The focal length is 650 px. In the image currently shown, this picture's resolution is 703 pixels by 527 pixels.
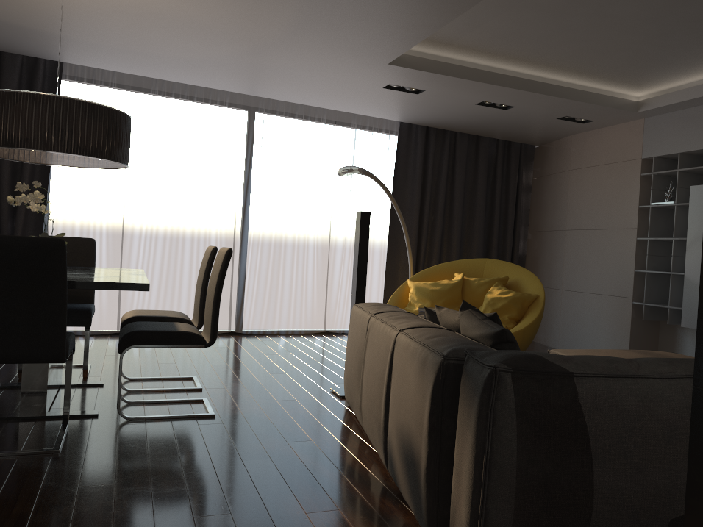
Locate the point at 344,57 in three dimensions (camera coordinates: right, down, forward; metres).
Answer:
(-0.05, -1.61, 5.10)

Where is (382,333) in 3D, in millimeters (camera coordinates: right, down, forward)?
(151, 334, 3099)

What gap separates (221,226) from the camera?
7.13 metres

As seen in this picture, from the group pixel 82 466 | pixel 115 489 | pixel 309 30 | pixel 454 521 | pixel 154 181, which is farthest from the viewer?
pixel 154 181

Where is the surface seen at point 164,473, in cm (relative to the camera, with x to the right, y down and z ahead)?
(-78, 89, 284)

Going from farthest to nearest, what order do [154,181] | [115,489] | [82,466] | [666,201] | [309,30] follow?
[154,181], [666,201], [309,30], [82,466], [115,489]

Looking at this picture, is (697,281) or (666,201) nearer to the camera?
(697,281)

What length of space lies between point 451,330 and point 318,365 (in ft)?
9.44

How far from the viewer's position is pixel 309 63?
5.35 metres

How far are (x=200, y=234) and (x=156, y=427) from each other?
12.3 feet

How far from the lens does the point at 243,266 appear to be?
721cm

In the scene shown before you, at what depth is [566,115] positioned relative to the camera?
6.32 m

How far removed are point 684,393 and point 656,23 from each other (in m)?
3.27

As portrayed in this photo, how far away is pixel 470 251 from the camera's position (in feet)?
26.3

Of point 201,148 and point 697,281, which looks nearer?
point 697,281

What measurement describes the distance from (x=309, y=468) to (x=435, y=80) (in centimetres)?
368

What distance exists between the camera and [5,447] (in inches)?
123

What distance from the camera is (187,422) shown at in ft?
12.0

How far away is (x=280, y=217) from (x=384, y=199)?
1.29 m

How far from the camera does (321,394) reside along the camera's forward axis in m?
4.47

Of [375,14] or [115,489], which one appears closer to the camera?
[115,489]

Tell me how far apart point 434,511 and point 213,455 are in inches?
52.2

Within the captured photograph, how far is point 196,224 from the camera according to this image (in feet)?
23.0
